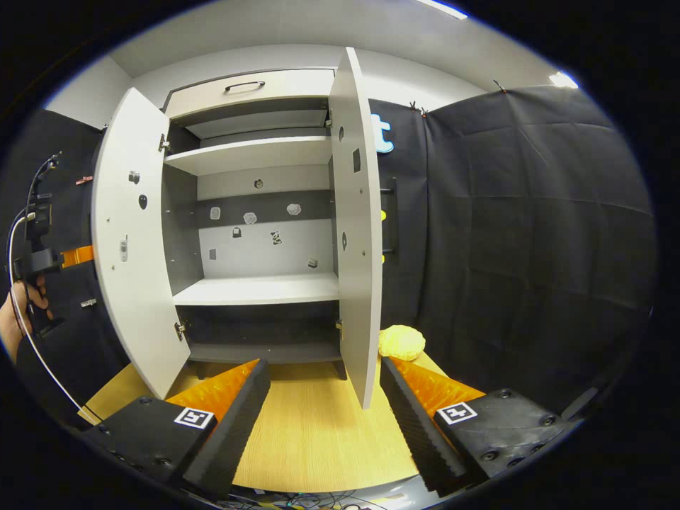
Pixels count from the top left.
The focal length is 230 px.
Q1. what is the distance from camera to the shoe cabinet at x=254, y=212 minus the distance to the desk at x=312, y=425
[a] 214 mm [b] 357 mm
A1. [b] 357 mm

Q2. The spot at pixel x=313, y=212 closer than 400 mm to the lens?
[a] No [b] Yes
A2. [a] No

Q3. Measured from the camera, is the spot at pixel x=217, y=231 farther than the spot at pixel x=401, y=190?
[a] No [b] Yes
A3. [a] No

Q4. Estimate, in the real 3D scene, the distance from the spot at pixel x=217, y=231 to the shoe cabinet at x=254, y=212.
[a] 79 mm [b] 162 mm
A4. [b] 162 mm

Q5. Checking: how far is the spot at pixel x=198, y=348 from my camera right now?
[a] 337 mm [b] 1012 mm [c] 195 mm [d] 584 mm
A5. [d] 584 mm

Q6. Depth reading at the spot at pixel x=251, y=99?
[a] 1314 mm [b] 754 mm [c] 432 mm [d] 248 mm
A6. [c] 432 mm

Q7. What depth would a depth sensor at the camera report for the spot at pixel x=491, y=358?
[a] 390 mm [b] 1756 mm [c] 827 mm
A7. [c] 827 mm

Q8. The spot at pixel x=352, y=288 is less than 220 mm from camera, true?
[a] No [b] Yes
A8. [a] No

